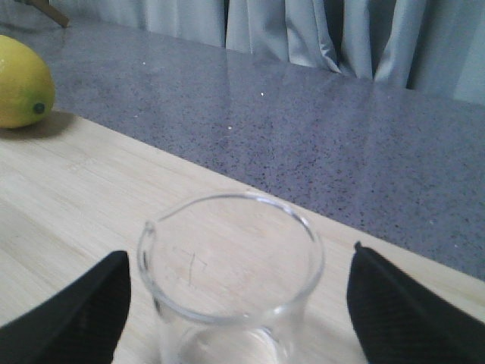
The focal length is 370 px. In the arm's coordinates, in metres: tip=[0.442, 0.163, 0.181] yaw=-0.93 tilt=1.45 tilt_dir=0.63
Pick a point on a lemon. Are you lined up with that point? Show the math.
Lemon: at (27, 91)
Spot straight below the gripper: (245, 356)
Error right in the image ~ -0.146 m
Error up in the image ~ 0.167 m
Image right, in the arm's axes = (cos(yaw), sin(yaw)) = (cos(-0.93), sin(-0.93)) = (0.598, -0.802)
Image up, in the arm's axes = (-sin(yaw), cos(yaw)) = (0.802, 0.598)
Move = error right * image right + error up * image up = -0.146 * (0.598, -0.802) + 0.167 * (0.802, 0.598) = (0.047, 0.217) m
Target = tip + move = (0.442, 0.163) + (0.047, 0.217) = (0.489, 0.380) m
Length of the move = sqrt(0.047**2 + 0.217**2) = 0.222 m
Lined up (within 0.02 m)? 0.222 >= 0.02, so no
